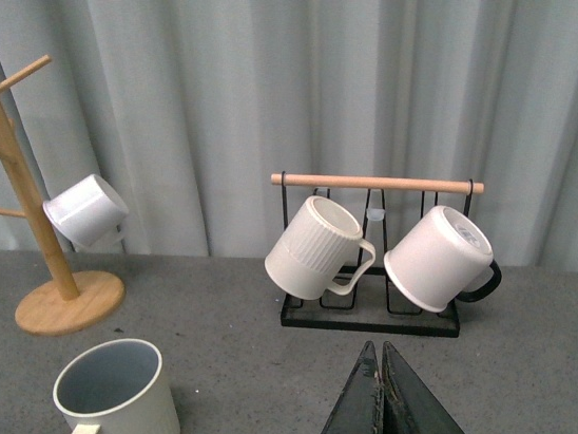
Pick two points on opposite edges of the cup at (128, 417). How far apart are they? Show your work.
Real size ≈ 7.9 cm
Edges: (72, 433), (173, 406)
Size in pixels = √((173 - 72)² + (433 - 406)²) = 105 px
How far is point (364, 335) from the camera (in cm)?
52.3
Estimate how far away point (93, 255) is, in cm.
67.9
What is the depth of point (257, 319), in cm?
54.7
